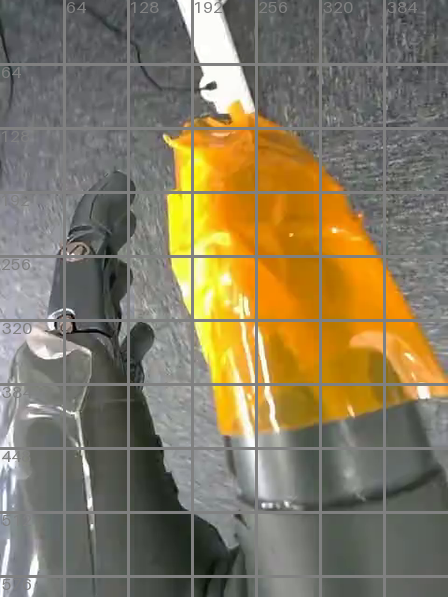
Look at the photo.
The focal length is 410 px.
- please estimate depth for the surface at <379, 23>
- Approximately 47.1 cm.
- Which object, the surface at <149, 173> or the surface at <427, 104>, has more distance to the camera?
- The surface at <149, 173>.
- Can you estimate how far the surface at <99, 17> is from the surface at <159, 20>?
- Approximately 10.7 cm.
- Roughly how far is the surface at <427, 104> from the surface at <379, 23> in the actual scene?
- Approximately 11.4 cm.
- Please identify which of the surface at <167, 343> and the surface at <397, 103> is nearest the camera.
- The surface at <397, 103>.
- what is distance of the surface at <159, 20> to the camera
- Approximately 56.2 cm.
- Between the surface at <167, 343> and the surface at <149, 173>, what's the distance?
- Approximately 33.6 cm.
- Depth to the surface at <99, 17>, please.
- Approximately 59.6 cm.
